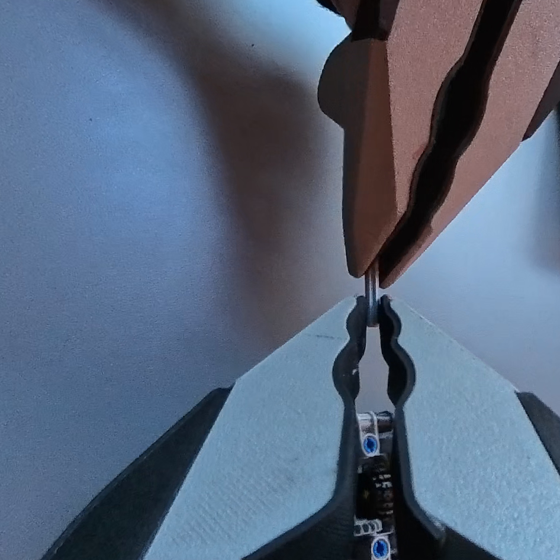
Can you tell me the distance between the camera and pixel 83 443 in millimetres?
152

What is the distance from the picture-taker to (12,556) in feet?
0.45

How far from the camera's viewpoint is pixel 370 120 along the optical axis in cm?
13.2

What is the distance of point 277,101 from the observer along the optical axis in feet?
0.74

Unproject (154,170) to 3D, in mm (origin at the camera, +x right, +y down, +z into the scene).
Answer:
(-43, -38, 196)

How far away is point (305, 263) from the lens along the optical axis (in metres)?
0.20

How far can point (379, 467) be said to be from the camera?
0.506 ft

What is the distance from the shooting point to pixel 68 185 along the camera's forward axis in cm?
18.4

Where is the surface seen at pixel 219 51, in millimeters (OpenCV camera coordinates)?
(-22, -94, 227)

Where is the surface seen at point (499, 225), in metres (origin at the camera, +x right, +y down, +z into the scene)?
(0.117, -0.029, 0.240)

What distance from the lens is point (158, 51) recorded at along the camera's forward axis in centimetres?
21.7

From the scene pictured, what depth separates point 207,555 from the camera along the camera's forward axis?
0.209 ft
